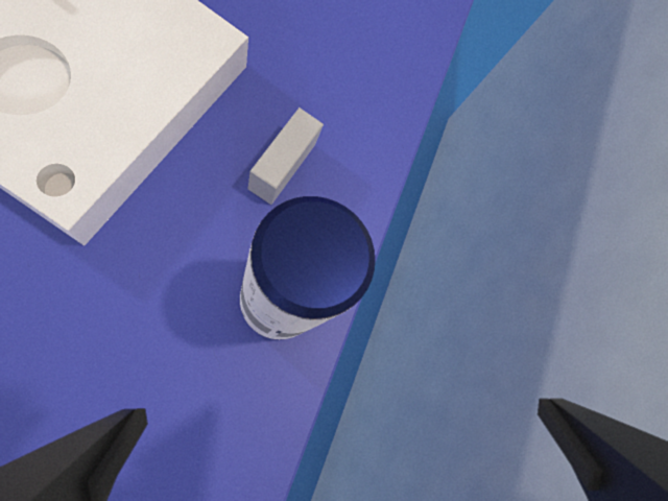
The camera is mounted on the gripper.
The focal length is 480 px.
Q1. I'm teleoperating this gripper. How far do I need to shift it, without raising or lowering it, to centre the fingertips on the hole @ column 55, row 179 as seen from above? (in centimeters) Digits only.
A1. 17.3

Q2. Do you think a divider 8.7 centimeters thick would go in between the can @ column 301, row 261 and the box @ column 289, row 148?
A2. no

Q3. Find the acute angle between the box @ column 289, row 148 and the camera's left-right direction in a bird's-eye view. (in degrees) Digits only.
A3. 58

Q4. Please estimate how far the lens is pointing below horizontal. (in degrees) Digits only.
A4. 71

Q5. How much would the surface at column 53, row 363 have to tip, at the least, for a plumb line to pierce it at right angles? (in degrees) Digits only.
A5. 0

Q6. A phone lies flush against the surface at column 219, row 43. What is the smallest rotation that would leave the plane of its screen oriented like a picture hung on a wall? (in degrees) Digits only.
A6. 90

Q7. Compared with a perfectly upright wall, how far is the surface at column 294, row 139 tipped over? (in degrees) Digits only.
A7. 90

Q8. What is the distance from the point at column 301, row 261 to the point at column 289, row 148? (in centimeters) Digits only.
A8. 14.2

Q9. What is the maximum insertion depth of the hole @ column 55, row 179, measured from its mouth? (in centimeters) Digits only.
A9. 1.4

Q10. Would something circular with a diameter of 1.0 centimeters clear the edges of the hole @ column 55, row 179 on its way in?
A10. yes

